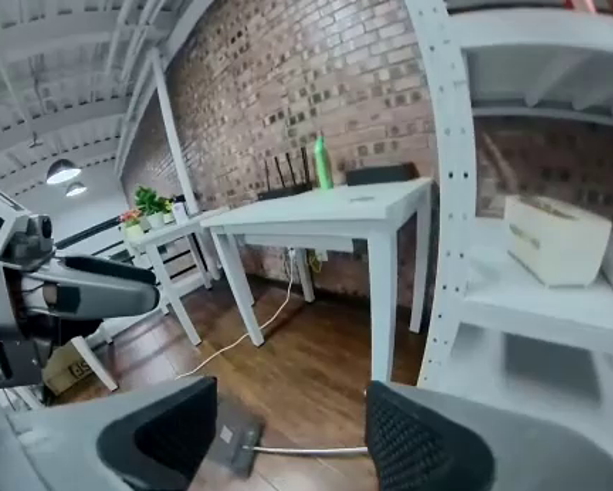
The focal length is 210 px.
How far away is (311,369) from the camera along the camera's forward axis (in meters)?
0.892

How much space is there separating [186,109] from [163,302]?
1788 millimetres

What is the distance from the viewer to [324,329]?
1150 millimetres

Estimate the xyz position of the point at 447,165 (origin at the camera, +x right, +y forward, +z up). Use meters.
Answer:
(0.194, 0.265, 0.114)

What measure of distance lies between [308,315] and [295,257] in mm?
407

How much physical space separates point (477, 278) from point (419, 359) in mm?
691

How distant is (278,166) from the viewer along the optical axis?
118.0cm

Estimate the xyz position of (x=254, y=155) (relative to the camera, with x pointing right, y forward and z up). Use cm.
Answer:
(-33.7, 137.1, 60.8)

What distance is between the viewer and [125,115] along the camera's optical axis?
252.7 centimetres

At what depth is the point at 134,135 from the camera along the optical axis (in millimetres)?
2848

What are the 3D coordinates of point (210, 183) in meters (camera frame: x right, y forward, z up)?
(-0.867, 1.844, 0.584)

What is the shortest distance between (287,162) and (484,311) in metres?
1.186

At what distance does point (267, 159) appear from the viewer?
1.322m

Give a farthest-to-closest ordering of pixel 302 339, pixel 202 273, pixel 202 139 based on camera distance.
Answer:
pixel 202 273, pixel 202 139, pixel 302 339

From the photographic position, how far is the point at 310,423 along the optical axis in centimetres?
63.8

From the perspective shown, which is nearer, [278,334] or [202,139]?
[278,334]

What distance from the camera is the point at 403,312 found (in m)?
1.068

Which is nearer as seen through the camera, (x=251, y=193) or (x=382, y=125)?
(x=382, y=125)

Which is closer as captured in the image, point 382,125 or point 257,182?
point 382,125

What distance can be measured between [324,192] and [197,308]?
4.823 feet

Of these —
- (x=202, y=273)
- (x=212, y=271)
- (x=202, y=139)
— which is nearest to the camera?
(x=202, y=139)

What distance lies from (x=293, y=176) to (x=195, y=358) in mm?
1201

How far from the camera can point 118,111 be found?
241.0 centimetres
